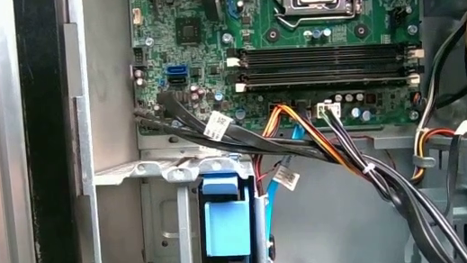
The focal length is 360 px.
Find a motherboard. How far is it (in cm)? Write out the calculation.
Location: (251, 22)
Endpoints: (132, 31), (418, 31)
Apparent size = 418 - 132 = 286 px
Physical size ≈ 24.2 cm
Distance = focal length * physical size / apparent size = 360 * 24.2 / 286 = 30.5 cm
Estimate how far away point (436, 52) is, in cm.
30.9
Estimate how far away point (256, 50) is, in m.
0.297
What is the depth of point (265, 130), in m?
0.267
